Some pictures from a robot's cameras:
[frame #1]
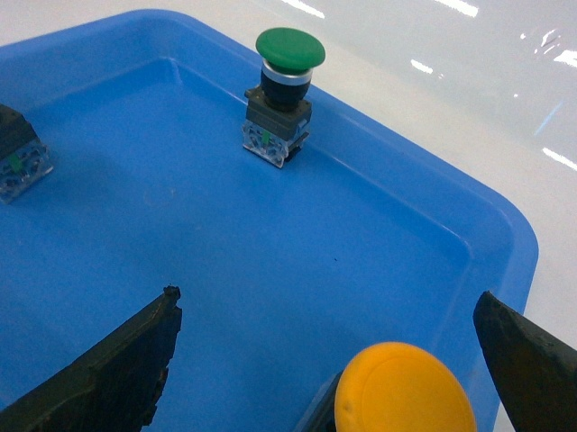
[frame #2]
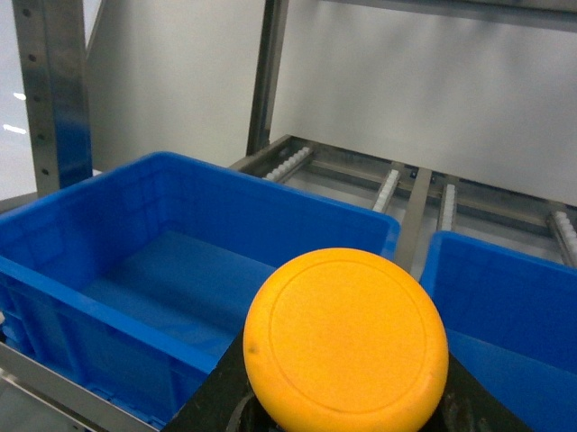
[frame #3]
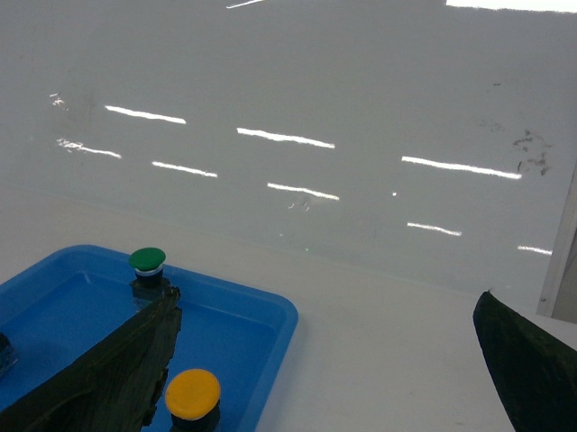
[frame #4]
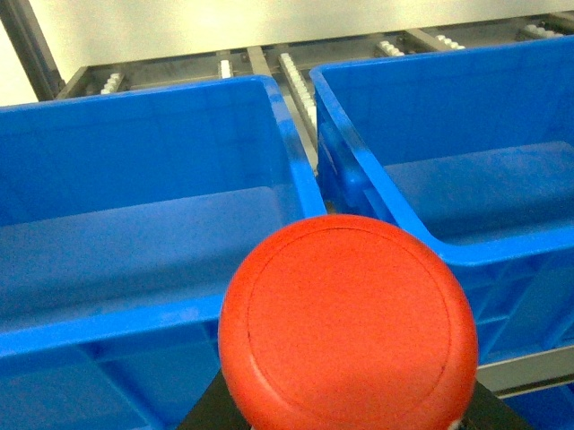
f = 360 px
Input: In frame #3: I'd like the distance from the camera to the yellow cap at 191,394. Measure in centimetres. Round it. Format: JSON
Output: {"result_cm": 25}
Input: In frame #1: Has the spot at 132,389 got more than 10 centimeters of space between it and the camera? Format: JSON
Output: {"result": false}
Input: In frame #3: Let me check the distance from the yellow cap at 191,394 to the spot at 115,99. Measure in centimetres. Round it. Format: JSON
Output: {"result_cm": 57}
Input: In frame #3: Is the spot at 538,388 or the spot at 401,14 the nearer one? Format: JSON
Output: {"result": "spot at 538,388"}
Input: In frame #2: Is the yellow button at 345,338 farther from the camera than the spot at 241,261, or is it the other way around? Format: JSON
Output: {"result": "spot at 241,261"}
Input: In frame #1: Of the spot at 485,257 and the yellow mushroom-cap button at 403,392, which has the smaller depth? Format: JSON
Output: {"result": "yellow mushroom-cap button at 403,392"}
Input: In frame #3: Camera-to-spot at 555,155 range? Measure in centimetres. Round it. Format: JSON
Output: {"result_cm": 49}
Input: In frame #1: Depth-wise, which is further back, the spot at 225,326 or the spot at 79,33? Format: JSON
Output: {"result": "spot at 79,33"}
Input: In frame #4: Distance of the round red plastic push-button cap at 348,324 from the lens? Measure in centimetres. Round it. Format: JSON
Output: {"result_cm": 7}
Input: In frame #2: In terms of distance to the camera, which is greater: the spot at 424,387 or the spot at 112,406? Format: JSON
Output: {"result": "spot at 112,406"}
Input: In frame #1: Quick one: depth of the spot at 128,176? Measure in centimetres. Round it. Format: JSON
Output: {"result_cm": 21}
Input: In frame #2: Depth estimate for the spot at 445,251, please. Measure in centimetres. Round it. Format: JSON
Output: {"result_cm": 49}
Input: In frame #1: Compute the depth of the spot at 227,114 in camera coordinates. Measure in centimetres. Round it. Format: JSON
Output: {"result_cm": 26}
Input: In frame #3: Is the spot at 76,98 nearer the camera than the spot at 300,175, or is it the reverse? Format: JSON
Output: {"result": "spot at 300,175"}
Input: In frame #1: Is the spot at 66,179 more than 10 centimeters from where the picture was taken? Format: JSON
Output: {"result": true}
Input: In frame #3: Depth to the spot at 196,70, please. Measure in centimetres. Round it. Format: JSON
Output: {"result_cm": 60}
